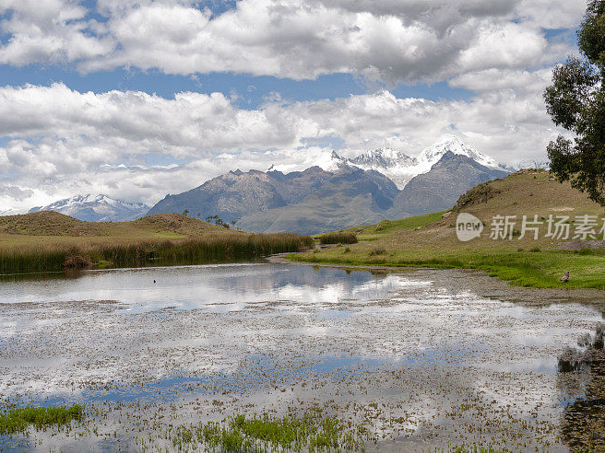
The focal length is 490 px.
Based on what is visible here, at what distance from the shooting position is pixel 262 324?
89.8ft

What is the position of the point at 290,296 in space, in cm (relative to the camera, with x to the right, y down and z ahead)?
(-92, 558, 3915)

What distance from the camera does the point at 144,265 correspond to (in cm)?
7572

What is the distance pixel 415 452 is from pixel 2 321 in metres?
28.6

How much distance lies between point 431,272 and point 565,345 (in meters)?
33.2

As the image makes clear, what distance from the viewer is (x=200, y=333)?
25279 millimetres

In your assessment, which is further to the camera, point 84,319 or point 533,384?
point 84,319

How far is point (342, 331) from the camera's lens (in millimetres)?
25037

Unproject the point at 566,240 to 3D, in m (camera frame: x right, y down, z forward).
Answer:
(31.48, 1.70, 59.73)

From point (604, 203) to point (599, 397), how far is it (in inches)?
1700

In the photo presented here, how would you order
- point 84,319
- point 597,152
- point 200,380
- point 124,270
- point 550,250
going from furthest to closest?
1. point 124,270
2. point 550,250
3. point 597,152
4. point 84,319
5. point 200,380

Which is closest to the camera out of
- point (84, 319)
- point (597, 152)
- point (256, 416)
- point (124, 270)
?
point (256, 416)

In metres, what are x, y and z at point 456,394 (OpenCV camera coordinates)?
(4.63, 5.04, 14.94)

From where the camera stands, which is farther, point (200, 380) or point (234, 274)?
point (234, 274)

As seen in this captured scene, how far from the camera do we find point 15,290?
153ft

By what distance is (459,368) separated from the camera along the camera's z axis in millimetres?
17583

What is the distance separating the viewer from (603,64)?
43.0 m

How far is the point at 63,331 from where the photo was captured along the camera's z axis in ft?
88.0

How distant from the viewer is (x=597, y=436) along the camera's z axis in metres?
11.6

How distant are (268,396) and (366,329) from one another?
1077cm

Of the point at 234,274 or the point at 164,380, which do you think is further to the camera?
the point at 234,274

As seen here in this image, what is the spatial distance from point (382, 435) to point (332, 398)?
2947 millimetres

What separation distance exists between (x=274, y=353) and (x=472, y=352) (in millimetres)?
7991
